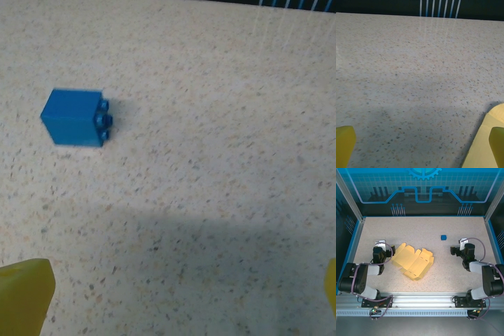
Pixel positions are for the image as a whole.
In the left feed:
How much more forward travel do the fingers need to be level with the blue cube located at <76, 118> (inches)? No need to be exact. About 5 in
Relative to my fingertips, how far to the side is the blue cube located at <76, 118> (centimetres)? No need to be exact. 8 cm left
